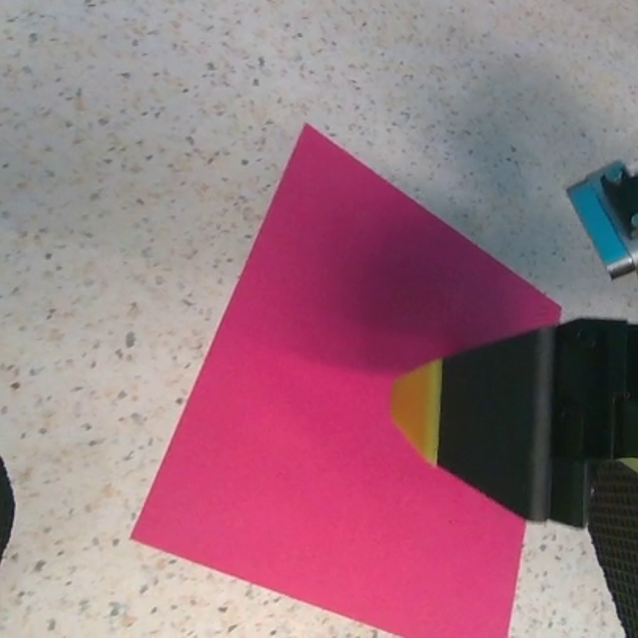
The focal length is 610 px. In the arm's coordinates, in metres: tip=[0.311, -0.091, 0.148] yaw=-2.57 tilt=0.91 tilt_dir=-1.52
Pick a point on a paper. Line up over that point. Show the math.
Paper: at (289, 488)
Where the gripper would land: (84, 457)
Offset right in the image: about 0.081 m
Offset up in the image: about -0.013 m
Image right, in the arm's axes = (cos(yaw), sin(yaw)) = (cos(-2.57), sin(-2.57)) = (-0.841, -0.541)
Image up, in the arm's axes = (-sin(yaw), cos(yaw)) = (0.541, -0.841)
Move = offset right * image right + offset up * image up = 0.081 * (-0.841, -0.541) + (-0.013) * (0.541, -0.841) = (-0.075, -0.033) m
Target = tip + move = (0.311, -0.091) + (-0.075, -0.033) = (0.236, -0.124) m
Distance to move = sqrt((-0.075)^2 + (-0.033)^2) = 0.082 m
Lined up before moving (within 0.02 m)? 0.082 >= 0.02, so no
